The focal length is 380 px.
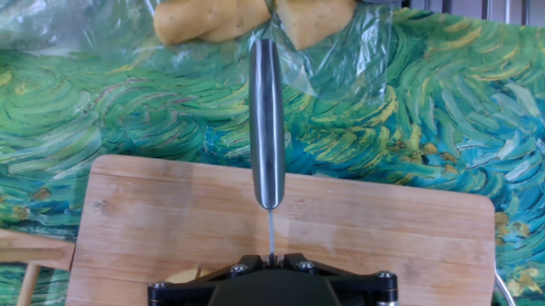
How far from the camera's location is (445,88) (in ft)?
1.186

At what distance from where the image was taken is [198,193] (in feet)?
1.038

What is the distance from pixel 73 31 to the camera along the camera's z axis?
1.123 ft

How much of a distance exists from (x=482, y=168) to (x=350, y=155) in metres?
0.121

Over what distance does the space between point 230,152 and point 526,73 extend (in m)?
0.290

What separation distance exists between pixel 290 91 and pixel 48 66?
0.720 ft

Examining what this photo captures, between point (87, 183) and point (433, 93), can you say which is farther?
point (433, 93)

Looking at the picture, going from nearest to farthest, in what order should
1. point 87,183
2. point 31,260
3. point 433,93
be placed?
point 31,260 → point 87,183 → point 433,93

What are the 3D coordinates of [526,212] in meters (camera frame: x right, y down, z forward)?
(0.222, 0.048, 0.340)

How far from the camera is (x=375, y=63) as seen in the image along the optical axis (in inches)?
14.27

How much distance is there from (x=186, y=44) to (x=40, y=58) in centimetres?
13.0

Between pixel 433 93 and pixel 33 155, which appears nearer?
pixel 33 155

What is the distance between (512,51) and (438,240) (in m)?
0.202

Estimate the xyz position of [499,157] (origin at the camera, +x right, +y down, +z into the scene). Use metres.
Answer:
(0.203, -0.001, 0.350)

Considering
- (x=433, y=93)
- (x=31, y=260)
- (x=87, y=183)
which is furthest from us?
(x=433, y=93)

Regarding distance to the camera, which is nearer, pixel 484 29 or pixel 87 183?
pixel 87 183

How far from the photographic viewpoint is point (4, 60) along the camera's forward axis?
1.097ft

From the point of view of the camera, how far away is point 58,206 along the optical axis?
0.324 metres

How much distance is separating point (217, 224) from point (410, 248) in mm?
159

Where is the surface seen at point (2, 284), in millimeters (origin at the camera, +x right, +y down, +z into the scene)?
(-221, 101, 308)

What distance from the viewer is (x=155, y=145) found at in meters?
0.334

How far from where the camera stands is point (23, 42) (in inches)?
13.01

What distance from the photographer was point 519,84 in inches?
14.34
